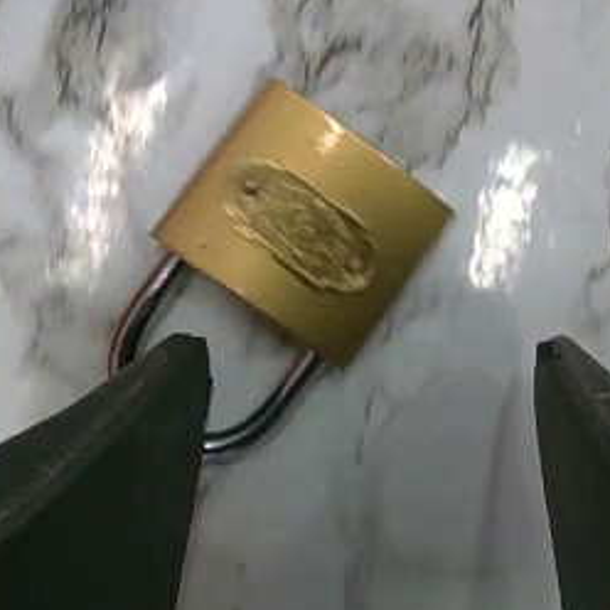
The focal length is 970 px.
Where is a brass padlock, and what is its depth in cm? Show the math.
Position in the image: (296, 215)
Opposite edges: (169, 208), (357, 351)
Size in pixels = √((357 - 169)² + (351 - 208)²) = 236 px
True size ≈ 3.7 cm
Depth = focal length · true size / size in pixels = 970 · 3.7 / 236 = 15.2 cm
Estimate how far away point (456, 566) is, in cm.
15.9
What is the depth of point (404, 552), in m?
0.16
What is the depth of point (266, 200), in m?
0.15
